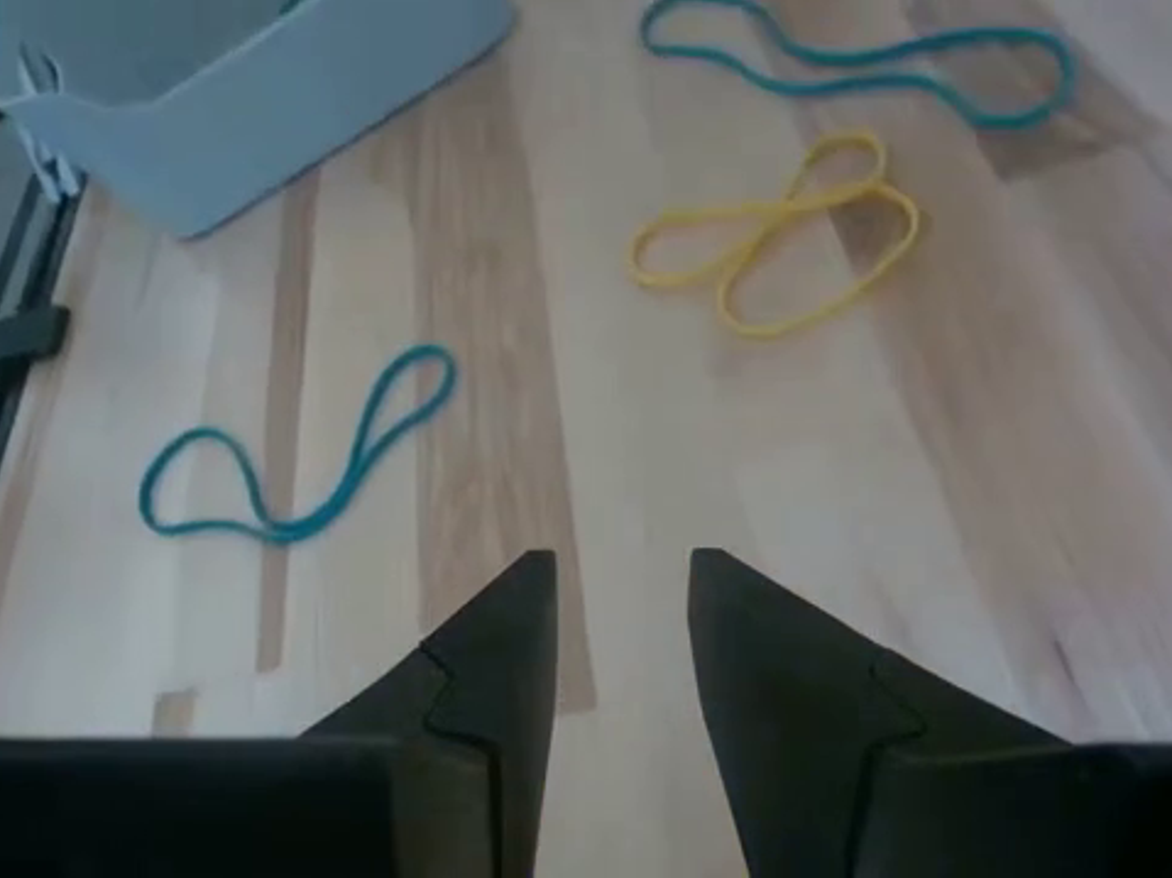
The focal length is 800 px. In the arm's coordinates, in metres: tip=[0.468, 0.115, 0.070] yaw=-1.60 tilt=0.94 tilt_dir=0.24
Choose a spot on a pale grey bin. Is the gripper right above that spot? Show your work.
Pale grey bin: at (189, 94)
Where the gripper would land: (724, 706)
Offset right in the image ≈ -0.158 m
Offset up in the image ≈ 0.213 m
Image right, in the arm's axes = (cos(yaw), sin(yaw)) = (cos(-1.60), sin(-1.60)) = (-0.029, -1.000)
Image up, in the arm's axes = (-sin(yaw), cos(yaw)) = (1.000, -0.029)
Move = offset right × image right + offset up × image up = -0.158 × (-0.029, -1.000) + 0.213 × (1.000, -0.029) = (0.218, 0.152) m
New position = tip + move = (0.468, 0.115) + (0.218, 0.152) = (0.686, 0.267) m
Distance to move = √(0.218² + 0.152²) = 0.266 m
Lined up (within 0.02 m)? 0.266 ≥ 0.02, so no
